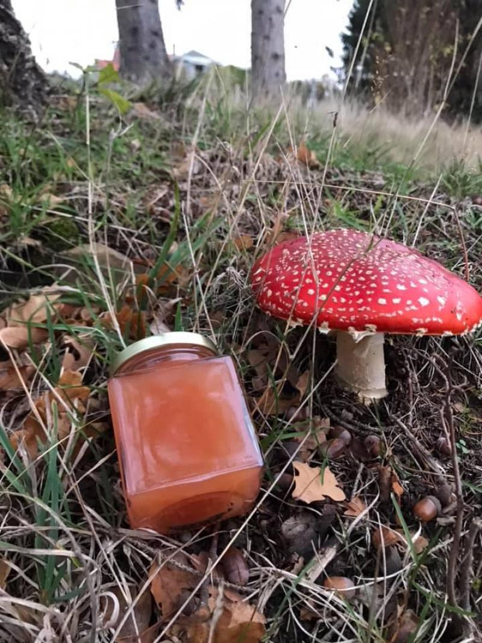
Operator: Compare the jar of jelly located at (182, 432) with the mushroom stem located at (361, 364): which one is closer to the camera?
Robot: the jar of jelly
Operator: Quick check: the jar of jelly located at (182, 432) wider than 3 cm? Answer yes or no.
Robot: yes
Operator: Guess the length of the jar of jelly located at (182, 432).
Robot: approx. 9.9 cm
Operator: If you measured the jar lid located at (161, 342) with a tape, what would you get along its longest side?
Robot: approx. 5.0 cm
